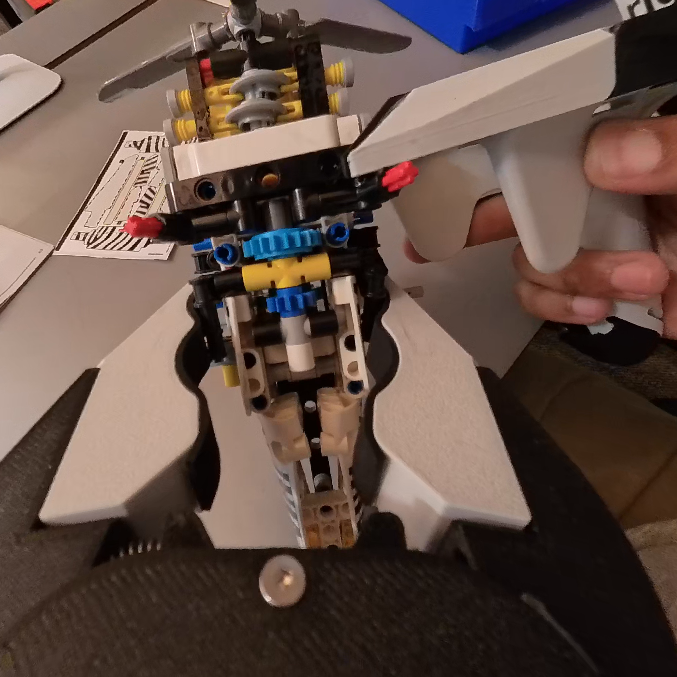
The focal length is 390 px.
**Depth estimate for point (550, 109), please. Measure in cm.**
approx. 9.5 centimetres

**For point (215, 84) and point (18, 427), whose distance to the camera is larger?**
point (18, 427)

**What's the depth of point (394, 218) in this frame (cm)?**
approx. 26.6 centimetres

**Estimate depth: point (333, 105). Measure in cm.**
approx. 12.0 centimetres

